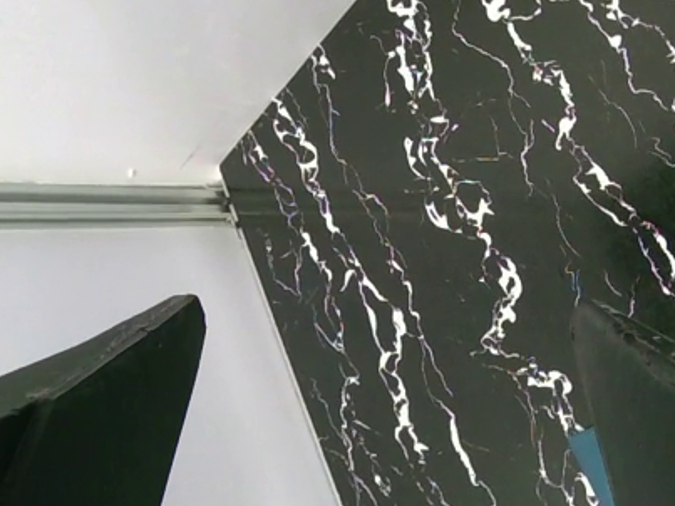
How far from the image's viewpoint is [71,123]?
53.5 cm

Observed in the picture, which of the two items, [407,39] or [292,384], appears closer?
[407,39]

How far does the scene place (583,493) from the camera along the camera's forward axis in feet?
1.297

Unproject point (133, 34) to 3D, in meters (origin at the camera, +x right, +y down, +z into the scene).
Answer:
(-0.144, -0.156, 0.472)

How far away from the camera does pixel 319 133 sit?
0.564 meters

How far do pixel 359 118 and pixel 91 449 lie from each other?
1.475 ft

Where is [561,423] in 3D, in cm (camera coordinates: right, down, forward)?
(14.2, 10.8, 40.5)

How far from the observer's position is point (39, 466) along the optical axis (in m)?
0.088

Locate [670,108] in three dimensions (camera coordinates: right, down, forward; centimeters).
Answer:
(18.6, -8.1, 34.5)

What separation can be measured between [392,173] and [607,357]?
384 mm

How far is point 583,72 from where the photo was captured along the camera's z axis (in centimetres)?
38.3

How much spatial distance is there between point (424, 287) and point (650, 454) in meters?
0.379

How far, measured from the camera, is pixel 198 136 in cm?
61.9

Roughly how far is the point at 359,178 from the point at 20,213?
290 mm

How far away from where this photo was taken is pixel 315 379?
1.904ft

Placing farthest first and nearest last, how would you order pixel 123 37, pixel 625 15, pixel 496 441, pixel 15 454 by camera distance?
pixel 123 37, pixel 496 441, pixel 625 15, pixel 15 454

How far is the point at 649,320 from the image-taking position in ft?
1.184

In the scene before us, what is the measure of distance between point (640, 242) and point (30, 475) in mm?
350

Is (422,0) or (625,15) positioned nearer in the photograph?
(625,15)

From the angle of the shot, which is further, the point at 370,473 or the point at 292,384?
the point at 292,384

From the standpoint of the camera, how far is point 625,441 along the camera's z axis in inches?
4.60

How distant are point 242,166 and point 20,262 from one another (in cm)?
21.0

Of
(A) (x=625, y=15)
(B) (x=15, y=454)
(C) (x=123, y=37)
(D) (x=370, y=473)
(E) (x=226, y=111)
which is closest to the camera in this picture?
(B) (x=15, y=454)
